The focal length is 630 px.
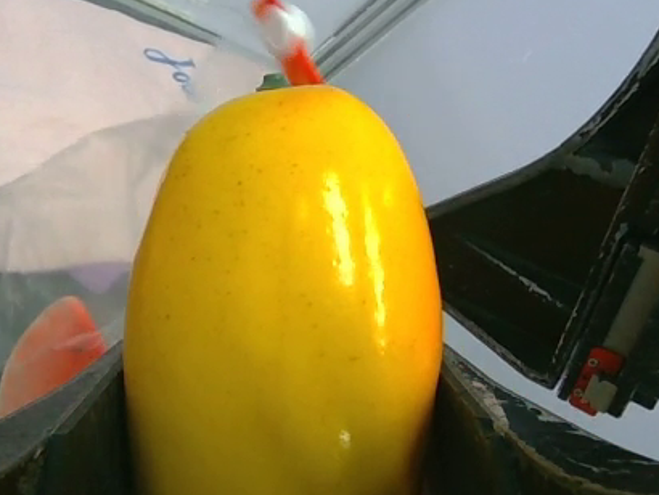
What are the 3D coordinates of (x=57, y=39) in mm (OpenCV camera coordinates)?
(-220, -168, 496)

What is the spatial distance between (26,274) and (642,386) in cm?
36.6

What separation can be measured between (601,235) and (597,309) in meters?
0.021

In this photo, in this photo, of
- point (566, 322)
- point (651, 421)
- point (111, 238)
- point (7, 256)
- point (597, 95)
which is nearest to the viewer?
point (566, 322)

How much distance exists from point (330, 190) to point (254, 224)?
1.2 cm

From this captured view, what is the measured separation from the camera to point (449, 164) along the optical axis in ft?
2.507

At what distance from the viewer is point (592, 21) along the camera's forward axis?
2.241 ft

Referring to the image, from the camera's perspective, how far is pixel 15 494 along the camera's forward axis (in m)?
0.070

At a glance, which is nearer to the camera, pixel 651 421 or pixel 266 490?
pixel 266 490

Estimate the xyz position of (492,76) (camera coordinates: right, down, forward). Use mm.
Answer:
(188, -198, 744)

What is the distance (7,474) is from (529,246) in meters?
0.151

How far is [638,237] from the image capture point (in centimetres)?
15.5

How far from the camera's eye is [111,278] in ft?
1.449

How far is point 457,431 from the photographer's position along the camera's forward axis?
108 mm

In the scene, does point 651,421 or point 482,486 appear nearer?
point 482,486

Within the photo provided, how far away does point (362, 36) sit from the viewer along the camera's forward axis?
84.0 centimetres

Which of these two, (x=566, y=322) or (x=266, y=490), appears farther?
(x=566, y=322)

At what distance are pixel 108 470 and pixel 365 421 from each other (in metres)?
0.047

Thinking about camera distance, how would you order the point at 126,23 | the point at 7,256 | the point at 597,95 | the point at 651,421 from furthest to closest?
the point at 597,95 → the point at 651,421 → the point at 126,23 → the point at 7,256

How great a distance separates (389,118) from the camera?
0.820m

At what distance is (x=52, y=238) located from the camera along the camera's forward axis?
1.376 ft

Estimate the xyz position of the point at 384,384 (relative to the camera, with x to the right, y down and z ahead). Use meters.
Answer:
(0.008, 0.021, 0.094)

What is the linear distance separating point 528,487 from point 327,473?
0.094ft
